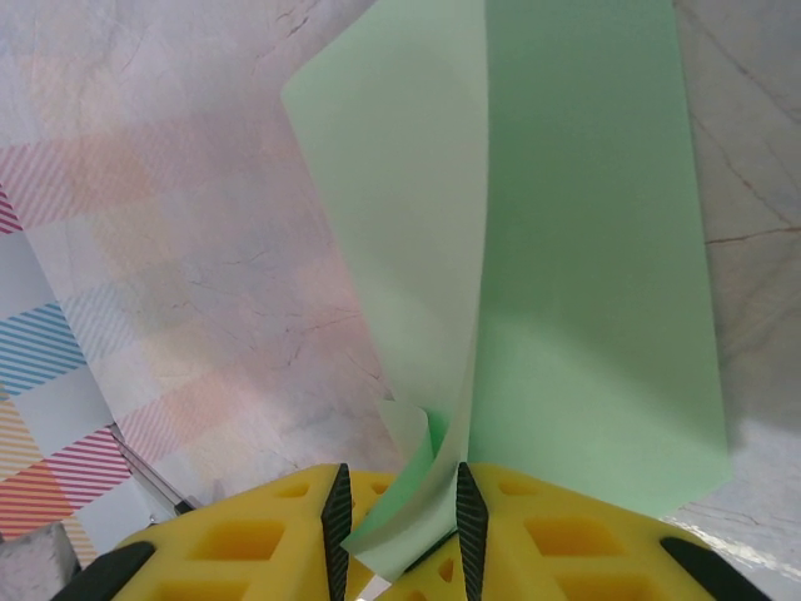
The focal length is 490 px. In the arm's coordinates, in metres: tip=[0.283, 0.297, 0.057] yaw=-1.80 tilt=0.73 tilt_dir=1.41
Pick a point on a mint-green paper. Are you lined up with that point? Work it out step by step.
Mint-green paper: at (596, 395)
Going straight down, the gripper lands at: (522, 376)
Error right in the image ≈ 0.018 m
Error up in the image ≈ 0.003 m
Image right, in the arm's axes = (cos(yaw), sin(yaw)) = (cos(-1.80), sin(-1.80)) = (-0.227, -0.974)
Image up, in the arm's axes = (-sin(yaw), cos(yaw)) = (0.974, -0.227)
Move = error right × image right + error up × image up = 0.018 × (-0.227, -0.974) + 0.003 × (0.974, -0.227) = (-0.001, -0.018) m
Goal = tip + move = (0.283, 0.297) + (-0.001, -0.018) = (0.282, 0.279) m
Distance to move = √((-0.001)² + (-0.018)²) = 0.018 m
Lined up (within 0.02 m)? 0.018 < 0.02, so yes
